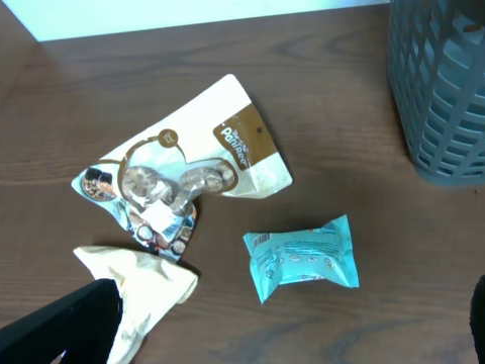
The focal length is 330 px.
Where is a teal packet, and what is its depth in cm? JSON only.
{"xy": [303, 256], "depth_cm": 34.4}
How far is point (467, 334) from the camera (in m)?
0.33
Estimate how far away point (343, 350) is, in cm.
33.5
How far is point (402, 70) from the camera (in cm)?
37.4
